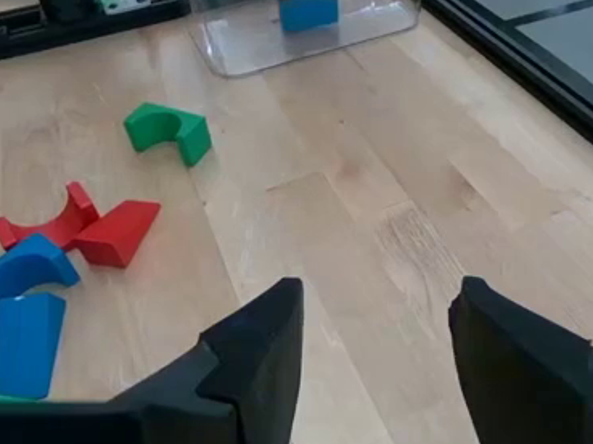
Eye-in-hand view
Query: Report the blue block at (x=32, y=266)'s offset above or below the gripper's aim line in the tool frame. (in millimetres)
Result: 92 millimetres down
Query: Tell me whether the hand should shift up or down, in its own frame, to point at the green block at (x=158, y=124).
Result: down
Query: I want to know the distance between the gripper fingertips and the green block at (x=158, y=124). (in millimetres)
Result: ~358 millimetres
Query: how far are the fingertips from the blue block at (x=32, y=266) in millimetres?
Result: ~291 millimetres
